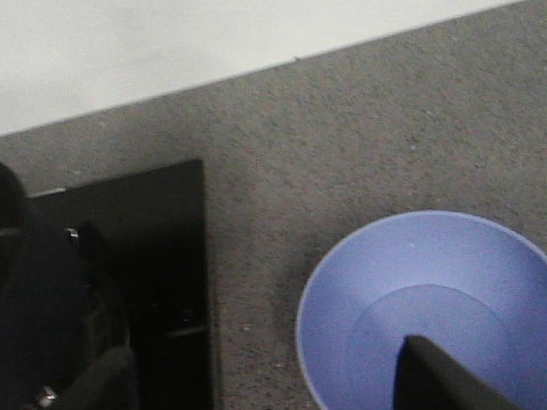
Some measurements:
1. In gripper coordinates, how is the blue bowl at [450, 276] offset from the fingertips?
Right by 12.2 centimeters, down by 8.7 centimeters, forward by 23.3 centimeters.
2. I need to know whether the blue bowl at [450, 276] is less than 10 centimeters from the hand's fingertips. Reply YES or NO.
NO.
